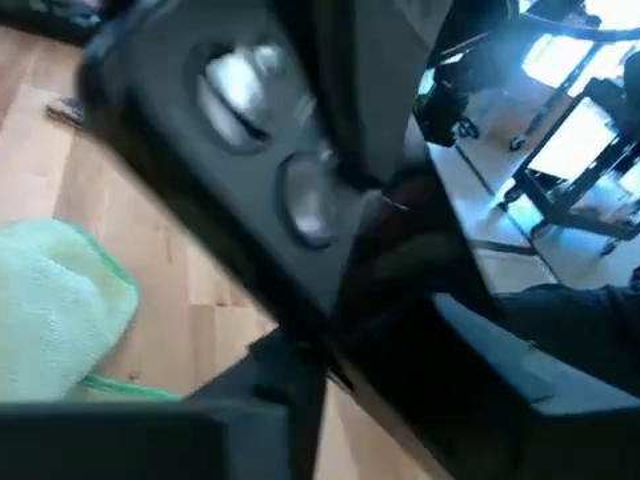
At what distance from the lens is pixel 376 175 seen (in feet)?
0.283

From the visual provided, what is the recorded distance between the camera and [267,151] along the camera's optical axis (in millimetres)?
70

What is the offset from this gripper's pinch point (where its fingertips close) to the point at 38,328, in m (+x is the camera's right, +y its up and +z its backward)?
(-0.143, -0.020, -0.091)

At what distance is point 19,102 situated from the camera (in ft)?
1.268

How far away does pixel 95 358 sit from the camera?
0.225 m

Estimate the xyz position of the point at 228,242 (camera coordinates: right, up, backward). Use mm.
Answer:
(-14, 0, -68)

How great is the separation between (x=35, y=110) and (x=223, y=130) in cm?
40.8

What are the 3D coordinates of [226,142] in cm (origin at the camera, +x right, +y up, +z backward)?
(-1.4, 1.5, -6.5)

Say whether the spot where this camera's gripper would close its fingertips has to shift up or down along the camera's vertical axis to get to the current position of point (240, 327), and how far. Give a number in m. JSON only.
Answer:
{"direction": "down", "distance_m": 0.040}

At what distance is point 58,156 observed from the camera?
0.354 meters

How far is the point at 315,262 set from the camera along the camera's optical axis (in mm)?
75

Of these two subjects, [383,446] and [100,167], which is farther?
[100,167]

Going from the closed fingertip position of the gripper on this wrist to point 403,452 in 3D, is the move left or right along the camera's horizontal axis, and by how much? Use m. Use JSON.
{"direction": "right", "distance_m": 0.038}

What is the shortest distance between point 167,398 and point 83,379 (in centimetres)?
4.4

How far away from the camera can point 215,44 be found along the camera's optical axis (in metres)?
0.066

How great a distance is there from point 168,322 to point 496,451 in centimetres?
24.7

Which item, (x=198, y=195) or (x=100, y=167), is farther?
(x=100, y=167)

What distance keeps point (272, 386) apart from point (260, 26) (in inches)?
2.26

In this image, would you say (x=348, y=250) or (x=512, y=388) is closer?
(x=512, y=388)

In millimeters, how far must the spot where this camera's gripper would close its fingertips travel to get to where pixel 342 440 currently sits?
187

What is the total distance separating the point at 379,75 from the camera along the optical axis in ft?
0.279

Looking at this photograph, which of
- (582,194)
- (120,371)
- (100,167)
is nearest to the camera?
(120,371)

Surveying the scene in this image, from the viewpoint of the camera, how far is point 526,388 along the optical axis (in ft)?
0.200

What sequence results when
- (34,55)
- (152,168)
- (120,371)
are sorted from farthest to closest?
(34,55), (120,371), (152,168)

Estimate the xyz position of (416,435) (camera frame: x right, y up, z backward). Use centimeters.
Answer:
(2.0, -4.1, -8.8)
